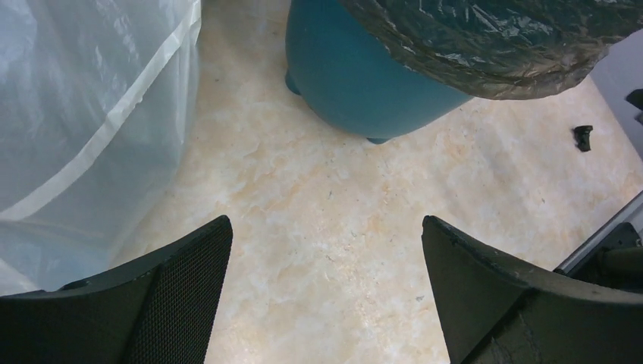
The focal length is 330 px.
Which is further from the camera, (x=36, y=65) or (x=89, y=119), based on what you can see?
(x=89, y=119)

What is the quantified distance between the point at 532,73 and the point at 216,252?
21.7 centimetres

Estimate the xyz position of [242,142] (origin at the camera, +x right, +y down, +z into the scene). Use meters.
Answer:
(-0.091, -0.043, 0.352)

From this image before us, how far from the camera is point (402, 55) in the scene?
0.200 metres

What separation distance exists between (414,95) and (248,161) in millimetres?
182

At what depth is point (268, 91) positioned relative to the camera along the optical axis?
37.8 cm

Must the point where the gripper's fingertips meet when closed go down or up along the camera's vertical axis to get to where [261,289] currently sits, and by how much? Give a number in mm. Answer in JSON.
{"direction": "down", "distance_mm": 85}

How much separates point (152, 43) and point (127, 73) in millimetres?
29

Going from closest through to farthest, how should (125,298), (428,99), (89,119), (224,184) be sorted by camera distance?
(125,298)
(89,119)
(428,99)
(224,184)

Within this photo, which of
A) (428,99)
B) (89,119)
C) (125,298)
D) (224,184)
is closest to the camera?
(125,298)

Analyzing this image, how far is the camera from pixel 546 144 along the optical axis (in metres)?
0.517

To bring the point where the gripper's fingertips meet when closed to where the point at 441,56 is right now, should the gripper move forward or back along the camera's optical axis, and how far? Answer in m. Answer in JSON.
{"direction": "forward", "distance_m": 0.040}

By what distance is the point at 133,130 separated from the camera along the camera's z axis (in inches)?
8.20

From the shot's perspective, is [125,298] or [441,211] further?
[441,211]

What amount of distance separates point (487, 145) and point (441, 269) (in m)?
0.409

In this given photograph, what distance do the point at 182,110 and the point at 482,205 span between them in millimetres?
384

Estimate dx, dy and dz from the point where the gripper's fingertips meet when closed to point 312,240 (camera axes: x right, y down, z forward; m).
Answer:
(-0.015, 0.042, 0.200)

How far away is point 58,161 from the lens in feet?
0.559

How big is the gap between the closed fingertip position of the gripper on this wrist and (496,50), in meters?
0.132

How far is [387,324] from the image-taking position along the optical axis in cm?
35.3

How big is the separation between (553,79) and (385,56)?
0.119 m

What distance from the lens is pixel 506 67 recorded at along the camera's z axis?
0.626 feet

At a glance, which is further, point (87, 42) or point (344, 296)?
point (344, 296)

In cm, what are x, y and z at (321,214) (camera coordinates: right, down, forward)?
(-0.6, 3.6, 36.1)

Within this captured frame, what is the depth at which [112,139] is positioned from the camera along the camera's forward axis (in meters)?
0.195

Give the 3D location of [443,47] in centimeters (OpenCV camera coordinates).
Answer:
(6.6, -7.6, 18.4)

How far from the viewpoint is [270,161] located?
35.7 cm
